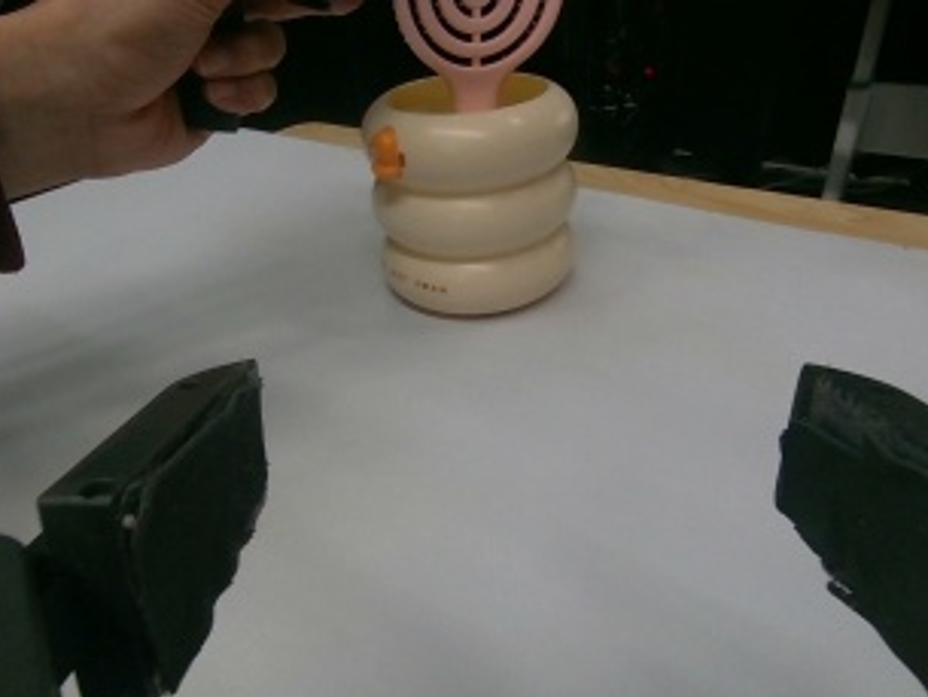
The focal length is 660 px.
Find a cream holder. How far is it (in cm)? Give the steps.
Location: (476, 187)
Opposite edges: (469, 112), (477, 313)
Size in the image = √((477 - 469)² + (313 - 112)²) = 201 px
Actual size ≈ 9.1 cm
Depth = focal length · actual size / size in the image = 660 · 9.1 / 201 = 29.9 cm
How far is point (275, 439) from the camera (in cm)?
27.0
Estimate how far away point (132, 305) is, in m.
0.376
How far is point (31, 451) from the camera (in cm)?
27.7
